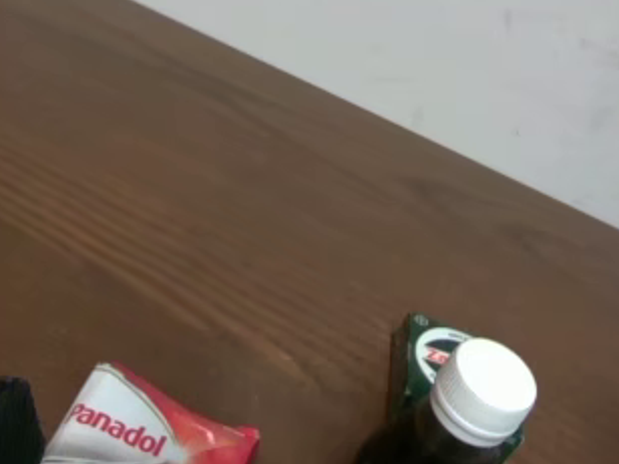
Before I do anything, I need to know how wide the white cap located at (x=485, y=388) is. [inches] 1.1 in
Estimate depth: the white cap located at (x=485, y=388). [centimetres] 20.4 cm
